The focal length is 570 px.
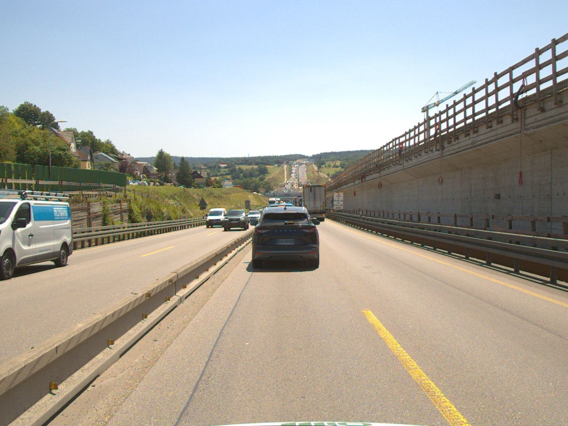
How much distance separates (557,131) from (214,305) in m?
13.2

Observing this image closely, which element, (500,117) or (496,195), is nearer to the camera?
(500,117)

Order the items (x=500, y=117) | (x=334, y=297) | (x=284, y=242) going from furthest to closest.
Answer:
1. (x=500, y=117)
2. (x=284, y=242)
3. (x=334, y=297)

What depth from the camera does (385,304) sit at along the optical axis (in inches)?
369

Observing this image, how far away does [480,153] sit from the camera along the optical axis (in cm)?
2467

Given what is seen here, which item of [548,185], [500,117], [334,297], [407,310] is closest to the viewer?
[407,310]

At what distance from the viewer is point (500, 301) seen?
966 cm

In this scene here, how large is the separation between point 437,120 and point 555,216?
1433 centimetres

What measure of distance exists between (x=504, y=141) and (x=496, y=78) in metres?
2.26

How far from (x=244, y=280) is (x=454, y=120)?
56.8 ft

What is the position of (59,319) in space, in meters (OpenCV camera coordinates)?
(-3.27, 1.48, 8.42)

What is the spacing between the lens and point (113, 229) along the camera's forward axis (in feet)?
109

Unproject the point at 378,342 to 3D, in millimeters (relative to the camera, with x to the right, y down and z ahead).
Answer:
(1109, 1448, 6705)

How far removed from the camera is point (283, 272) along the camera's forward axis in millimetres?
14312

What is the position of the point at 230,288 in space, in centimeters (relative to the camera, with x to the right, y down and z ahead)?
(-107, 143, 1147)

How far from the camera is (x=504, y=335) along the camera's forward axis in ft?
23.1

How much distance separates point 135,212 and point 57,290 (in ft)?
97.9

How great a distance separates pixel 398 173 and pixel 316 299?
32955 mm

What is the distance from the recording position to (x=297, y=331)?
736 centimetres

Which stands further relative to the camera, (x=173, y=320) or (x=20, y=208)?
(x=20, y=208)

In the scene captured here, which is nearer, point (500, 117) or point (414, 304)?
point (414, 304)

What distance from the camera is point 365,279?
41.9 feet

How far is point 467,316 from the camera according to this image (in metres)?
8.27
